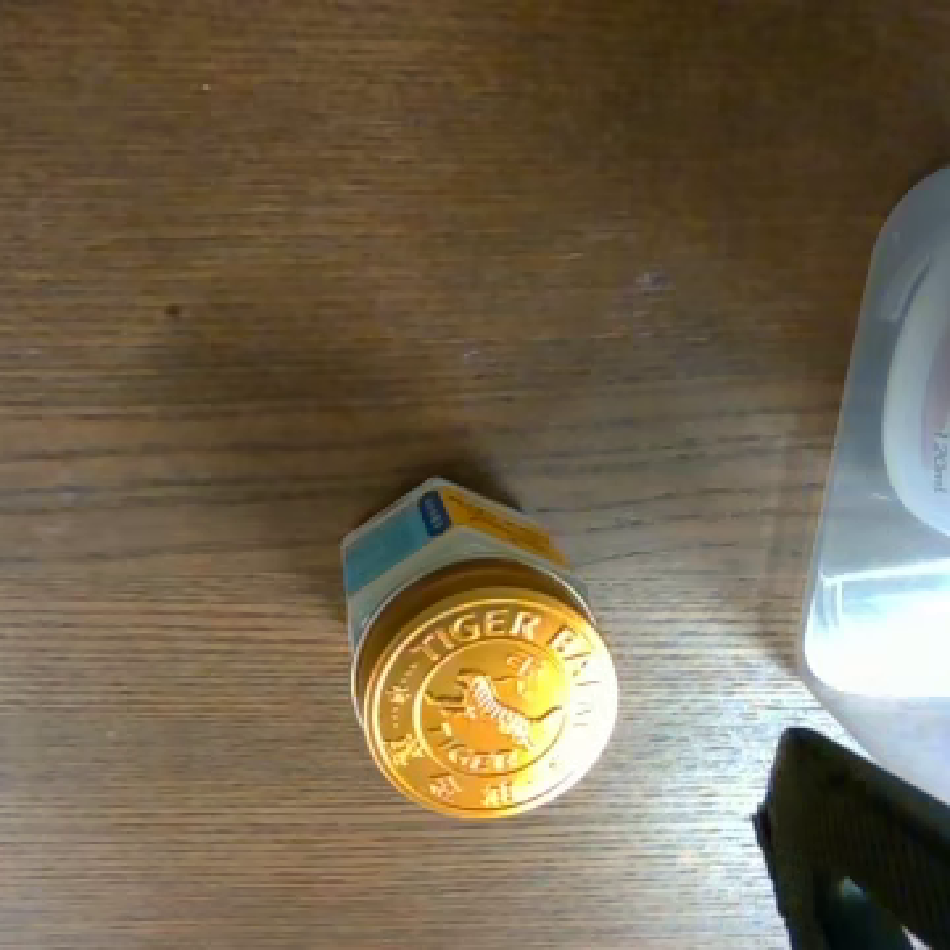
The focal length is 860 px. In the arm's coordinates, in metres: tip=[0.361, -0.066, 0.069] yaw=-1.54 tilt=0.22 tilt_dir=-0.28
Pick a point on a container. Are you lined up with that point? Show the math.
Container: at (481, 668)
Where the gripper would land: (363, 653)
Error right in the image ≈ 0.017 m
Error up in the image ≈ -0.001 m
Image right, in the arm's axes = (cos(yaw), sin(yaw)) = (cos(-1.54), sin(-1.54)) = (0.031, -1.000)
Image up, in the arm's axes = (-sin(yaw), cos(yaw)) = (1.000, 0.031)
Move = error right · image right + error up · image up = 0.017 · (0.031, -1.000) + (-0.001) · (1.000, 0.031) = (0.000, -0.017) m
Target = tip + move = (0.361, -0.066) + (0.000, -0.017) = (0.361, -0.083) m
Distance to move = √(0.000² + (-0.017)²) = 0.017 m
Lined up (within 0.02 m)? 0.017 < 0.02, so yes
